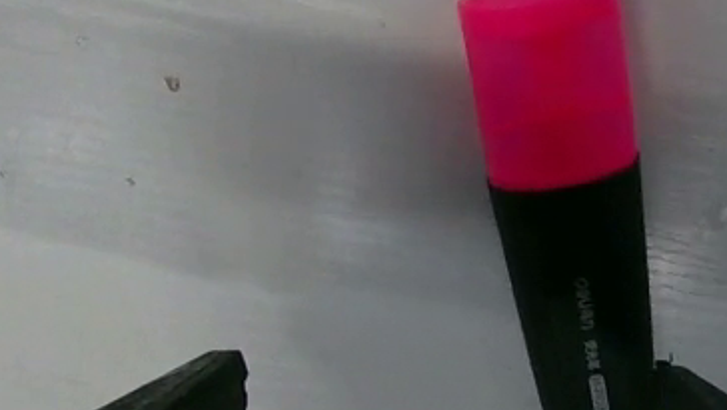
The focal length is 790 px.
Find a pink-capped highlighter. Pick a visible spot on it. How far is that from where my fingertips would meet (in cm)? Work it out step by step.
Where the fingertips would meet: pixel (441, 375), depth ≈ 14.9 cm
Pink-capped highlighter: pixel (542, 35), depth ≈ 12.4 cm
Ahead = object depth - fingertip depth = 12.4 - 14.9 = -2.5 cm
Right of the fingertips ≈ 1.7 cm
Down from the fingertips ≈ -5.6 cm
Distance = sqrt(ahead^2 + right^2 + down^2) = sqrt((-2.5)^2 + 1.7^2 + (-5.6)^2) = 6.4 cm
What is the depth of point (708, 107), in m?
0.145
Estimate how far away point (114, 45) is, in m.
0.139
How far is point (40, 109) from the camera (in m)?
0.145
